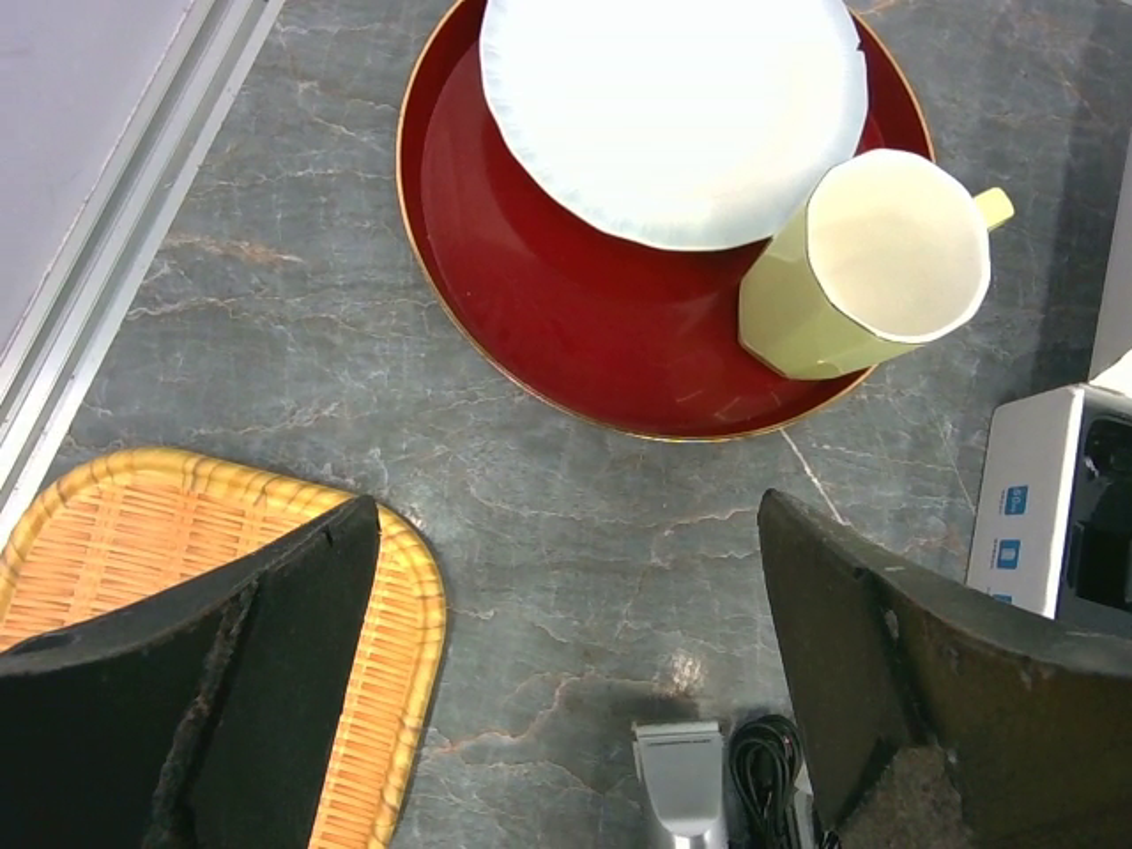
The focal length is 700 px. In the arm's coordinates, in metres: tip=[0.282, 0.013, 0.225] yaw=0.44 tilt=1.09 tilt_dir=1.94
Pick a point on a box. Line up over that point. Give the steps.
Box: pixel (1051, 547)
Where the gripper would land: (522, 547)
Offset right in the image ≈ 0.254 m
Offset up in the image ≈ -0.002 m
Image right, in the arm's axes = (cos(yaw), sin(yaw)) = (cos(0.44), sin(0.44)) = (0.905, 0.426)
Image up, in the arm's axes = (-sin(yaw), cos(yaw)) = (-0.426, 0.905)
Move = offset right × image right + offset up × image up = 0.254 × (0.905, 0.426) + (-0.002) × (-0.426, 0.905) = (0.231, 0.106) m
Target = tip + move = (0.282, 0.013) + (0.231, 0.106) = (0.513, 0.119) m
Distance to move = √(0.231² + 0.106²) = 0.254 m
Lined up before moving (within 0.02 m)? 0.254 ≥ 0.02, so no
